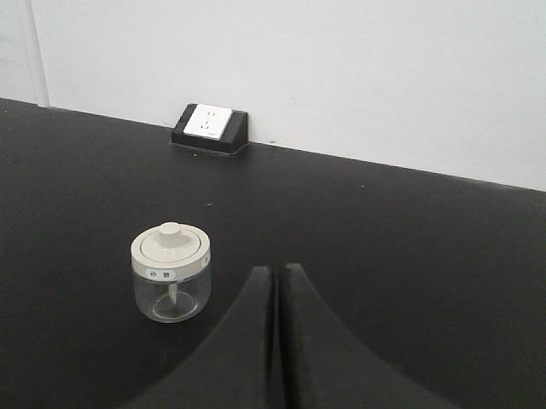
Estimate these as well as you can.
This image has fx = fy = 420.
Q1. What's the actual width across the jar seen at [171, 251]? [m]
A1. About 0.078 metres across.

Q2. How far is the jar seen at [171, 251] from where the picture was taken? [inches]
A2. 16.9 inches from the camera.

